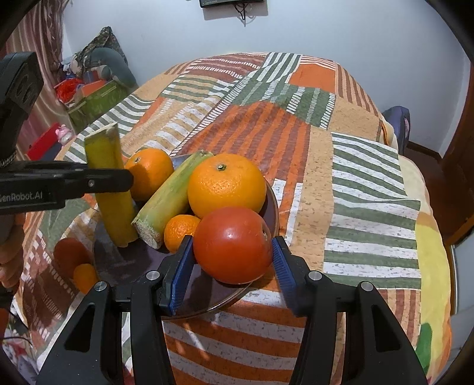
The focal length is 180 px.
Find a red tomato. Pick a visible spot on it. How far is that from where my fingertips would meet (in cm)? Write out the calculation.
Where the fingertips would meet: at (233, 246), depth ≈ 12.9 cm
Red tomato: at (233, 238), depth ≈ 9.2 cm
Forward = object depth − fingertip depth = 9.2 − 12.9 = -3.7 cm
Right of the fingertips ≈ 0.0 cm
Down from the fingertips ≈ -1.5 cm
Total distance = √(forward² + right² + down²) = √((-3.7)² + 0.0² + (-1.5)²) = 4.0 cm
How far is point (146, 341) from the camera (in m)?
0.04
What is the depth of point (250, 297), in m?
0.12
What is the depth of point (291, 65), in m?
0.41
